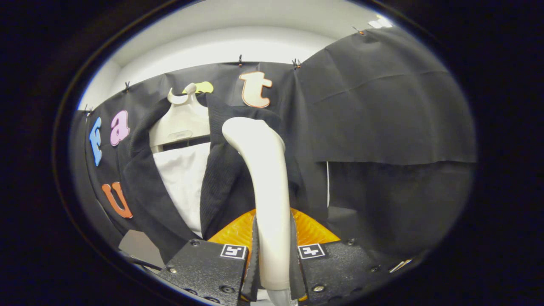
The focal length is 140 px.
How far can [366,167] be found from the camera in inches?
21.80

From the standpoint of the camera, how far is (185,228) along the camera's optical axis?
16.2cm

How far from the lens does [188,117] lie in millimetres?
214

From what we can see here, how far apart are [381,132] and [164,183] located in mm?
675

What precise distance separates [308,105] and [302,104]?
5.0 centimetres

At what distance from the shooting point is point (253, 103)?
0.732m

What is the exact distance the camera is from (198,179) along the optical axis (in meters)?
0.202

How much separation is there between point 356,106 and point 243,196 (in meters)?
0.590

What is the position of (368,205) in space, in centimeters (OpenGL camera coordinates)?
(52.0, -32.4, -58.5)

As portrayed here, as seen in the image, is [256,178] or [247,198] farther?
[247,198]

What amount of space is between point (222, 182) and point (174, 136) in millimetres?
138

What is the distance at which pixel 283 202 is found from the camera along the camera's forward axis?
110 millimetres

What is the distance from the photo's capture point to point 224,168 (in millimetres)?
208

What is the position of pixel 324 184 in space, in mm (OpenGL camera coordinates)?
(316, -226, -845)

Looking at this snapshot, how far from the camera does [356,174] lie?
63.9 centimetres

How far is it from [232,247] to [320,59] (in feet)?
3.016

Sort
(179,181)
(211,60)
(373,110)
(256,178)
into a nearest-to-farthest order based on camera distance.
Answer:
1. (256,178)
2. (179,181)
3. (373,110)
4. (211,60)

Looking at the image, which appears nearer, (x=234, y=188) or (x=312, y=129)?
(x=234, y=188)

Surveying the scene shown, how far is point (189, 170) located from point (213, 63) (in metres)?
0.844

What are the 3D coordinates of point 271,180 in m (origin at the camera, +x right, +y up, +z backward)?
(-0.004, -0.026, -0.115)

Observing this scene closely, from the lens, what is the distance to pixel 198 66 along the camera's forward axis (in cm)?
56.4

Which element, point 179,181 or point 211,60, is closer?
point 179,181

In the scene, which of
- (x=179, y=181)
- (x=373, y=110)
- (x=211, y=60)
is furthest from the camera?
(x=211, y=60)
